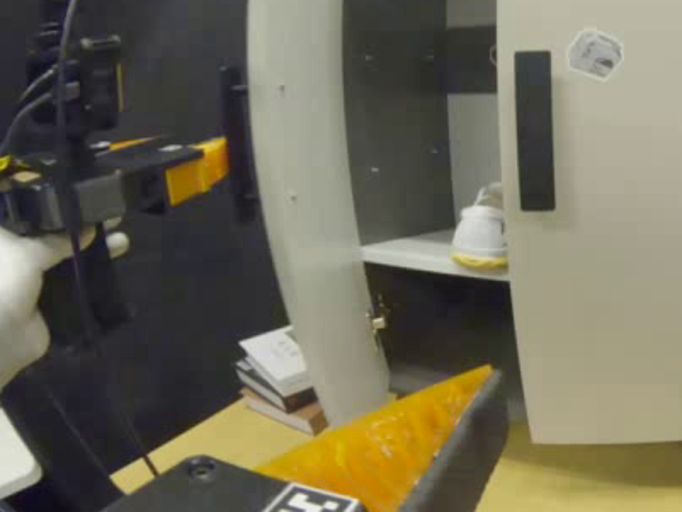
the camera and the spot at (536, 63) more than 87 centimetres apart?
No
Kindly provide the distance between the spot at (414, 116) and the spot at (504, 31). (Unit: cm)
Roughly 35.5 centimetres.
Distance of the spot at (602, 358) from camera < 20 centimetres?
No
